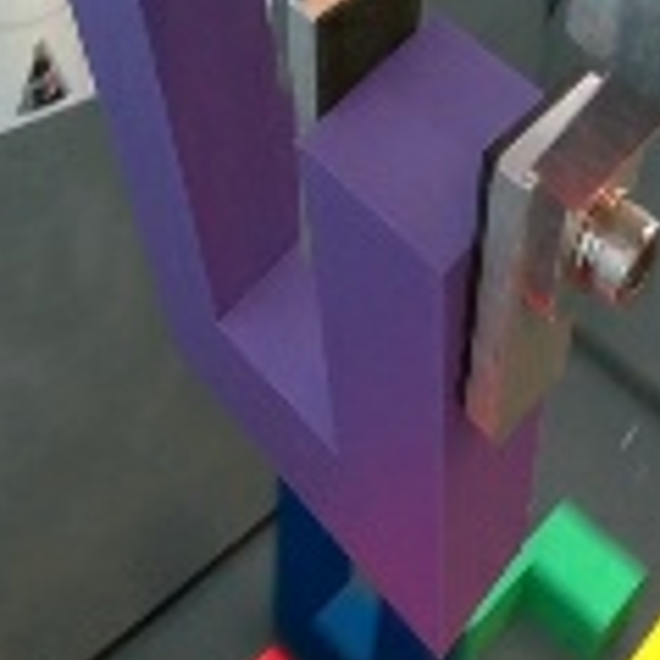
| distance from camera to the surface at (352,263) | 140 mm |
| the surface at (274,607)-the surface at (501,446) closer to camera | the surface at (501,446) |
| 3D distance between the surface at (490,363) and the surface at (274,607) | 361 mm |
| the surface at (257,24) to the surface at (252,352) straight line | 55 mm |
